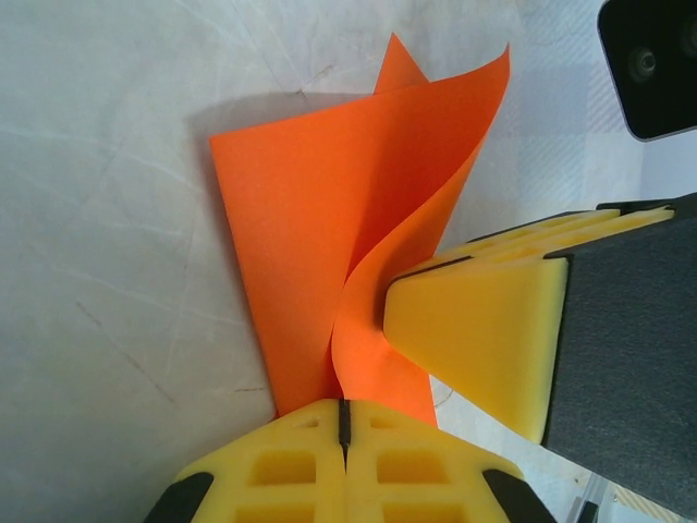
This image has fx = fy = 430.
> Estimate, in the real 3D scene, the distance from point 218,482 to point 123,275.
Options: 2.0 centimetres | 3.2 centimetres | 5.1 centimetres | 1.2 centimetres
3.2 centimetres
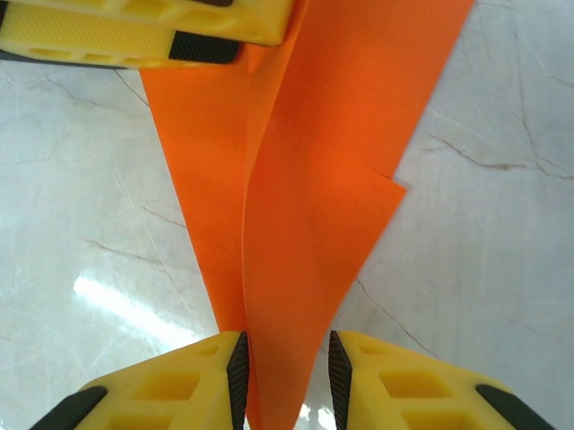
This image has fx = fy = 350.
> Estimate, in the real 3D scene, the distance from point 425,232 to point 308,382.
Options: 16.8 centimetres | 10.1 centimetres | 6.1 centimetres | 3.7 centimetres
6.1 centimetres
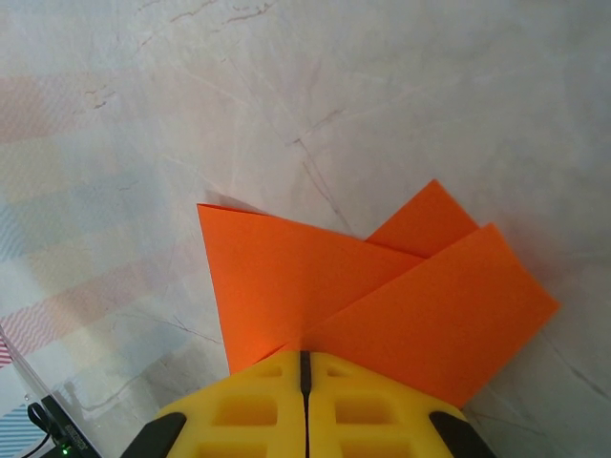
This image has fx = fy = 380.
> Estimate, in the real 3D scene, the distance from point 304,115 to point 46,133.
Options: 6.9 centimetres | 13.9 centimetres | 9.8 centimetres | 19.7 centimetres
13.9 centimetres
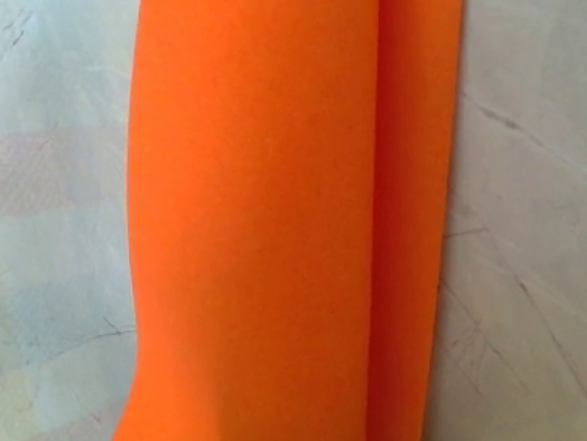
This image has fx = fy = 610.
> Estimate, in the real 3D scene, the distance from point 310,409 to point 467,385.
2.4 centimetres
